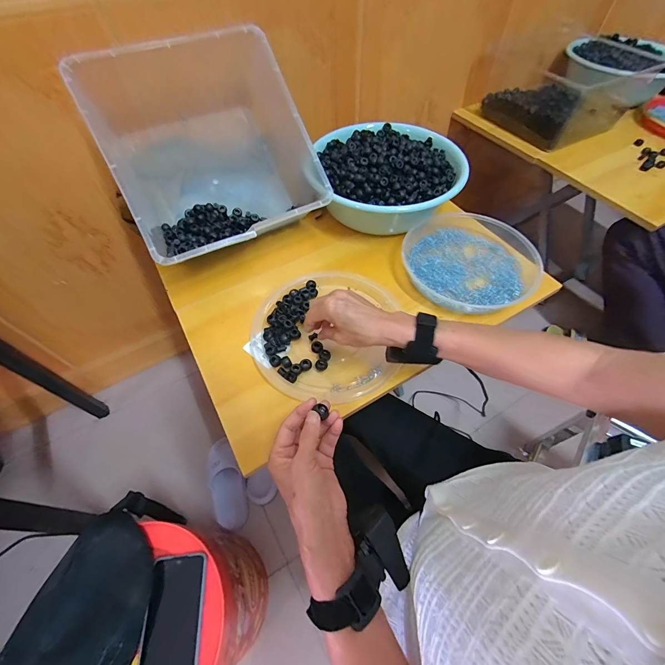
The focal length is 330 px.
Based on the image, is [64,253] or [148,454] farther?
[148,454]

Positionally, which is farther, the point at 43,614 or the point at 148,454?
the point at 148,454

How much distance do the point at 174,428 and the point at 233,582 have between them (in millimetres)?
608

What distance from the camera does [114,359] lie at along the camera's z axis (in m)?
0.950

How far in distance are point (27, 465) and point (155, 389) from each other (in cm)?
38.1

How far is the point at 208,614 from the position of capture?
448 mm

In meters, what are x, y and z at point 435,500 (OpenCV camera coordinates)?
(0.118, 0.192, 0.372)

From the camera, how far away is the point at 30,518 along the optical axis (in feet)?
1.719

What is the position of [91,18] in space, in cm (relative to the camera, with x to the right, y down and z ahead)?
(-34.6, -45.2, 46.7)

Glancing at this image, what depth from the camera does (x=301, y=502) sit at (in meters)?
0.292

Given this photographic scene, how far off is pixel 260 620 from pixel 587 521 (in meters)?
0.710

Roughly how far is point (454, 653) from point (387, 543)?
0.382ft

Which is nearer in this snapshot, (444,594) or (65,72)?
(444,594)

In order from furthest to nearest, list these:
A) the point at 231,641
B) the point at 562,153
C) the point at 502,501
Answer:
the point at 562,153
the point at 231,641
the point at 502,501

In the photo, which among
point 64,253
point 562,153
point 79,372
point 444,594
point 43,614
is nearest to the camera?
point 444,594

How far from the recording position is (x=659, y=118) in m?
0.834

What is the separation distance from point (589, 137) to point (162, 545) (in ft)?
4.039

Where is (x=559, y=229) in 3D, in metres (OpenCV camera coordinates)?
(0.963, -0.438, 1.382)

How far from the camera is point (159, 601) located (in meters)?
0.462

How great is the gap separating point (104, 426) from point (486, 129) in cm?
136.5

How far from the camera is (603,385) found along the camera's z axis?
28.9cm

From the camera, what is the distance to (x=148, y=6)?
492 millimetres

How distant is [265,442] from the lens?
42.4 centimetres
